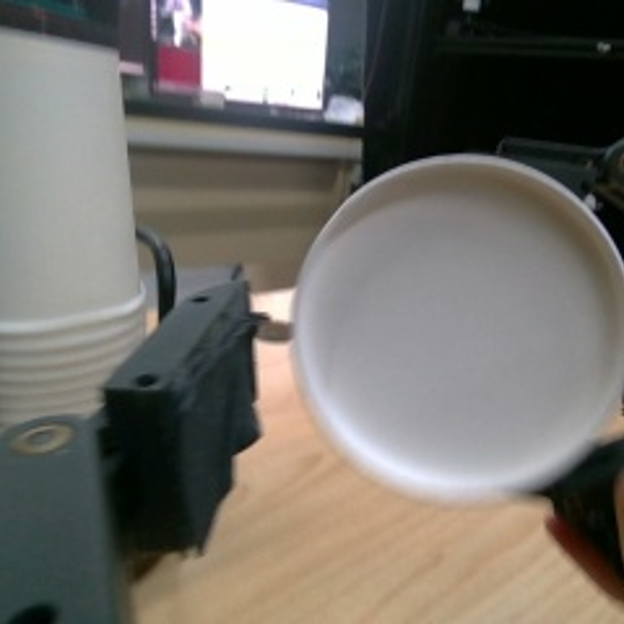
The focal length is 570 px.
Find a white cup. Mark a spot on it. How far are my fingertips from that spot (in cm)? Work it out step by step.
Where the fingertips would meet: at (433, 349), depth: about 11.4 cm
White cup: at (466, 326), depth: about 9.0 cm
Ahead = object depth - fingertip depth = 9.0 - 11.4 = -2.4 cm
Right of the fingertips: about 0.3 cm
Down from the fingertips: about -0.5 cm
Distance = sqrt(ahead^2 + right^2 + down^2) = sqrt((-2.4)^2 + 0.3^2 + (-0.5)^2) = 2.5 cm
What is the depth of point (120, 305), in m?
0.21
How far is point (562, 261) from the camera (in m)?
0.09
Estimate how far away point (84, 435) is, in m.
0.07
